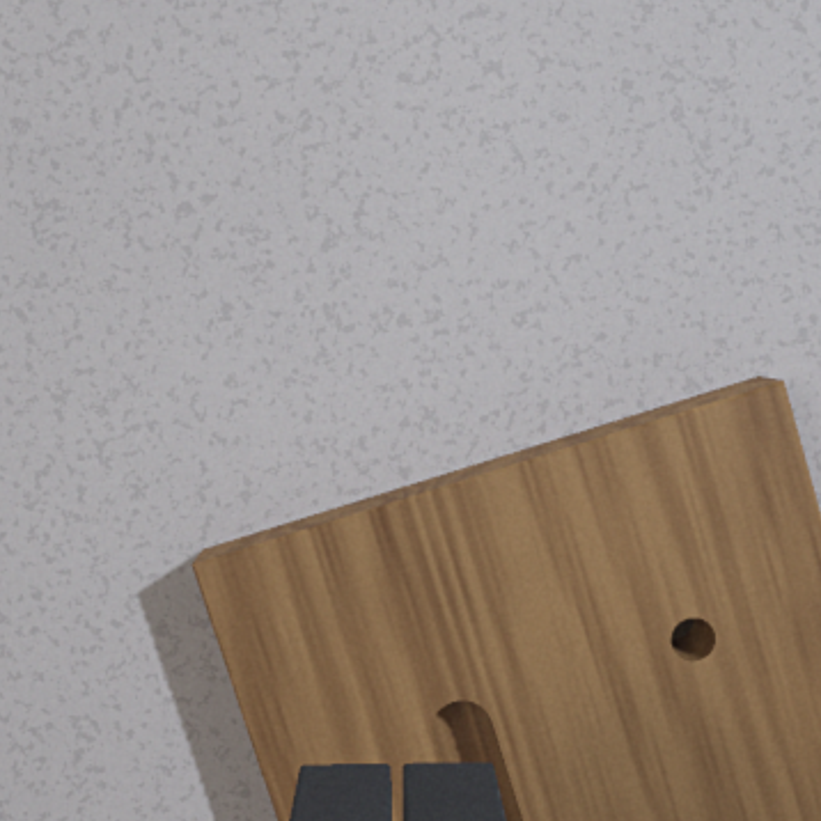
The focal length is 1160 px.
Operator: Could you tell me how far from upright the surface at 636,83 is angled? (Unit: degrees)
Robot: approximately 90°
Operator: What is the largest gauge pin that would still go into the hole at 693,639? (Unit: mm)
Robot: approximately 6 mm
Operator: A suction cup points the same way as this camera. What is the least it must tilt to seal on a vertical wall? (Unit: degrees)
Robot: approximately 85°
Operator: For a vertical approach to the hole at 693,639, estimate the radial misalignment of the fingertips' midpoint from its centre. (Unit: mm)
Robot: approximately 41 mm
